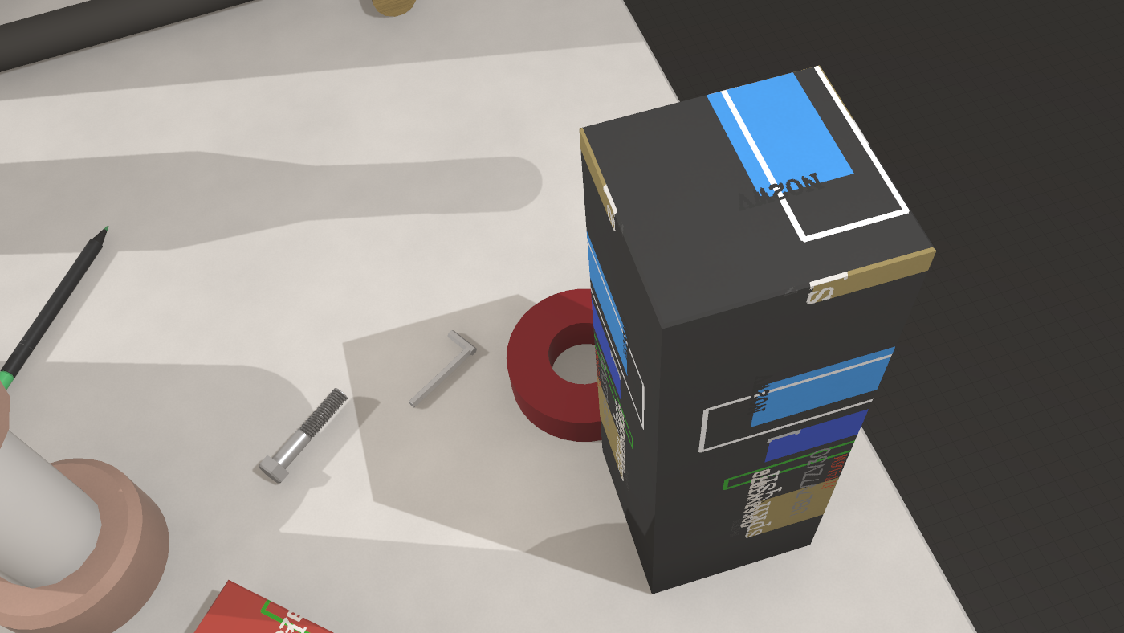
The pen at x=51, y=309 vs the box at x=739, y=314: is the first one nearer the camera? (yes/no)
no
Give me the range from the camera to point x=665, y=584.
Estimated at 39.3 cm.
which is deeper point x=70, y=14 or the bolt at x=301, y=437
It would be point x=70, y=14.
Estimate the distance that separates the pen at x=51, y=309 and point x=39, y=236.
I get 5.7 cm.
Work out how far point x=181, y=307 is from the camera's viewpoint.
Estimated at 49.2 cm.
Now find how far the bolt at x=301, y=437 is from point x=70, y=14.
32.4 cm
